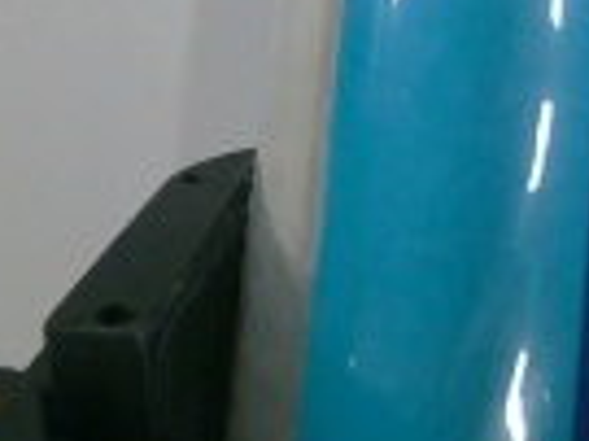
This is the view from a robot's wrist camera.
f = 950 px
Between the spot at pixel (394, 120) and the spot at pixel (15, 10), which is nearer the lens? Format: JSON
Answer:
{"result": "spot at pixel (394, 120)"}
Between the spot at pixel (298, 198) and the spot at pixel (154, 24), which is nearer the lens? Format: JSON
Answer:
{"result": "spot at pixel (298, 198)"}
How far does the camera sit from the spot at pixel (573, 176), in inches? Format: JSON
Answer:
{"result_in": 2}
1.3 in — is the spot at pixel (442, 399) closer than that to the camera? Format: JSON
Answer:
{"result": false}
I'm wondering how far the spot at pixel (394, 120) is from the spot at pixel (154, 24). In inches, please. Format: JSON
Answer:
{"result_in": 3}
